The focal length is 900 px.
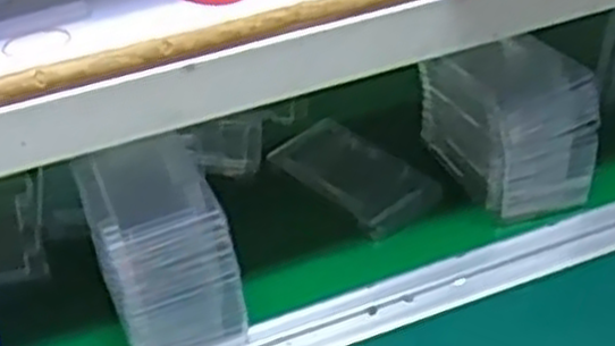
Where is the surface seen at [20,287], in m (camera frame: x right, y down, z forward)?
(-0.204, 0.082, 0.621)

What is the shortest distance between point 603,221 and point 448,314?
153 millimetres

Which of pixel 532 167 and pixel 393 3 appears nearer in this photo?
pixel 393 3

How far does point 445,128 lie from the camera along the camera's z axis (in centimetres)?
72.9

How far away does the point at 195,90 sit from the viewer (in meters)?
0.477

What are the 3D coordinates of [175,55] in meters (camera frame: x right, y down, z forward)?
(-0.068, -0.061, 0.461)

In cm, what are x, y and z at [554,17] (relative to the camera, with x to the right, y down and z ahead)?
(14.6, -9.3, 57.0)

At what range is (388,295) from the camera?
63.4 centimetres

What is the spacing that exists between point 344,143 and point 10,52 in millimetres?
359

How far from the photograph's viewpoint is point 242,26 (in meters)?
0.472

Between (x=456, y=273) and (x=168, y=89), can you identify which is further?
(x=456, y=273)

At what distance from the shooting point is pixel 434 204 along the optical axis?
0.703 metres

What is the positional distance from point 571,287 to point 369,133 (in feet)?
0.772

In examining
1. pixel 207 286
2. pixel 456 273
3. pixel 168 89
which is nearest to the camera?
pixel 168 89

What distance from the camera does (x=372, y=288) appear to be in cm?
63.5

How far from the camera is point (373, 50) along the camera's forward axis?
20.42 inches

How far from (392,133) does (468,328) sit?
0.244 metres

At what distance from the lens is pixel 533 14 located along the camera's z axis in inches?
22.17

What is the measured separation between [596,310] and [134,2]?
0.373 meters

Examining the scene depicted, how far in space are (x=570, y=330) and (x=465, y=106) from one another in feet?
0.565

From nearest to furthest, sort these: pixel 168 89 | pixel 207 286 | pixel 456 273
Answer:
1. pixel 168 89
2. pixel 207 286
3. pixel 456 273

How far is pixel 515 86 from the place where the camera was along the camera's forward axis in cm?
65.1

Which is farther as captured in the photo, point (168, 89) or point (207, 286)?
point (207, 286)
